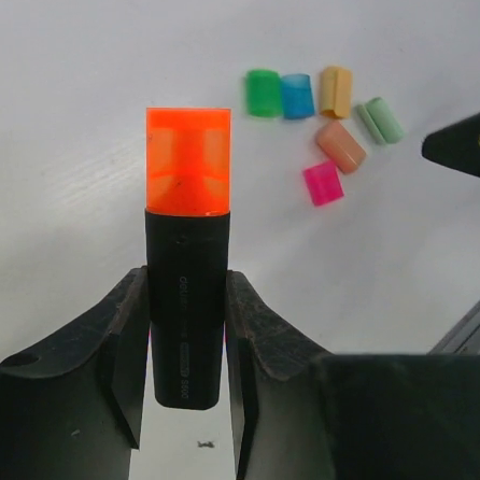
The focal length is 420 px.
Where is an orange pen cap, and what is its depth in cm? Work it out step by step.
Position in the image: (188, 140)
Endpoints: (188, 109), (188, 215)
Size in pixels = 215 − 109 = 106 px
Actual size ≈ 3.1 cm
Distance from the camera = focal length × actual size ÷ size in pixels = 420 × 3.1 ÷ 106 = 12.3 cm
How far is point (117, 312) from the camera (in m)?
0.101
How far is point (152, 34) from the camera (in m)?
0.280
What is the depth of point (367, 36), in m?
0.367
